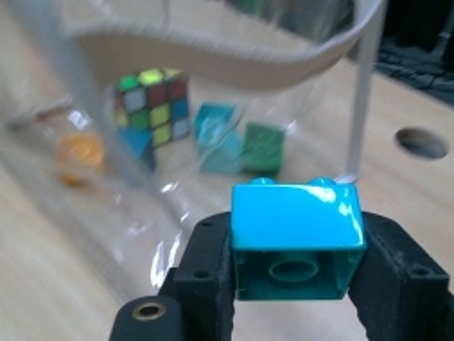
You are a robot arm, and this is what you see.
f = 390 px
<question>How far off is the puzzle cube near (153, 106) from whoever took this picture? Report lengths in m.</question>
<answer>0.299 m</answer>
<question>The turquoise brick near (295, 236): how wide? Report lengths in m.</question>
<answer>0.028 m</answer>
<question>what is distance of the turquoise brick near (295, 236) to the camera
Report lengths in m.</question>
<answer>0.083 m</answer>
